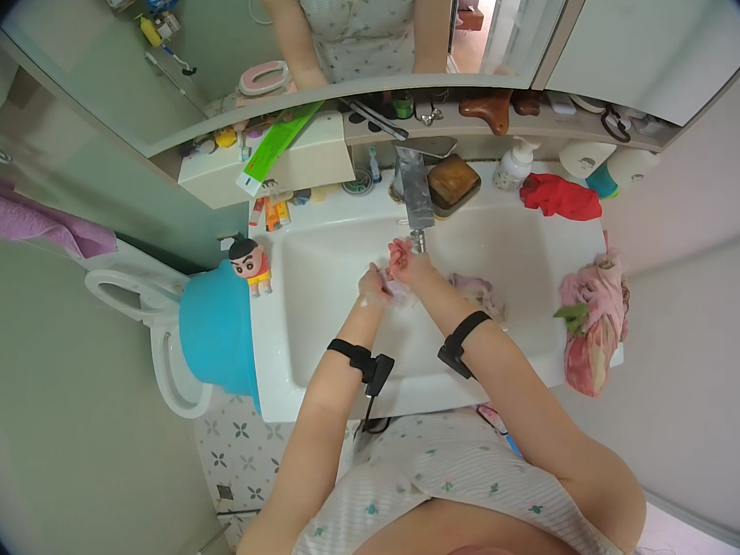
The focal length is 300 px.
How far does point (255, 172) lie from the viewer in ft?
1.027

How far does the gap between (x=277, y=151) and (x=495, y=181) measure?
17.74 inches

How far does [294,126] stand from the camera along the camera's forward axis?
0.305 meters

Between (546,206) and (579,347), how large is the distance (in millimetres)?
299

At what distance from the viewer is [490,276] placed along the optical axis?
63.2 cm

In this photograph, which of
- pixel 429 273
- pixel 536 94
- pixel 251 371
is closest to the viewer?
pixel 536 94

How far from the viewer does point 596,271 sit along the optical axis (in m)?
0.480

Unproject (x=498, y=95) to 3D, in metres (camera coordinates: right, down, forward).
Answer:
(0.148, -0.213, 0.277)

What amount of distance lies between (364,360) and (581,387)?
0.409 metres

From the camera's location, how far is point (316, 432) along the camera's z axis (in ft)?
1.050

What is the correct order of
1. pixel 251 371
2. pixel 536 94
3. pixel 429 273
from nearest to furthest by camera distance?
pixel 536 94, pixel 429 273, pixel 251 371

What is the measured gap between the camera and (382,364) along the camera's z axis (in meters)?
0.461

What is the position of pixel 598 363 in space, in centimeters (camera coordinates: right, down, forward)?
(41.6, 15.5, 41.2)

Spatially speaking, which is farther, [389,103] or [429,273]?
[429,273]

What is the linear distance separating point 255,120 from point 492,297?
57.9 centimetres

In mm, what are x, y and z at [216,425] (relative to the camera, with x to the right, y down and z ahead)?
(-820, 776, 1293)

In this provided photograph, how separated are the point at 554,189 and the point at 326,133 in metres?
0.468

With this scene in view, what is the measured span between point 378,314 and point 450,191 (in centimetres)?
25.5

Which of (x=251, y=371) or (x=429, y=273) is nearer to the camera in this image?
(x=429, y=273)

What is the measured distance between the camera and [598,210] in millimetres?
525

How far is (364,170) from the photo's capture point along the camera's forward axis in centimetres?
57.5

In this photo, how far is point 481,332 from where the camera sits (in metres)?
0.394
